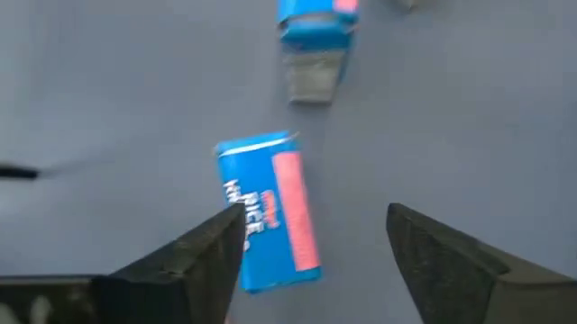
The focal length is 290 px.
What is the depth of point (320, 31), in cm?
15.9
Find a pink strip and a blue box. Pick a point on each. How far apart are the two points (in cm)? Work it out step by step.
Pink strip: at (287, 163), depth ~ 14.0 cm
Blue box: at (259, 158), depth ~ 14.2 cm
Difference in the image plane ~ 1.4 cm
Depth difference = 14.2 - 14.0 = 0.2 cm
Distance = sqrt(difference in the image plane**2 + depth difference**2) = sqrt(1.4**2 + 0.2**2) = 1.4 cm
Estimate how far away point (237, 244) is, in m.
0.09
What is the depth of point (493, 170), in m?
0.25
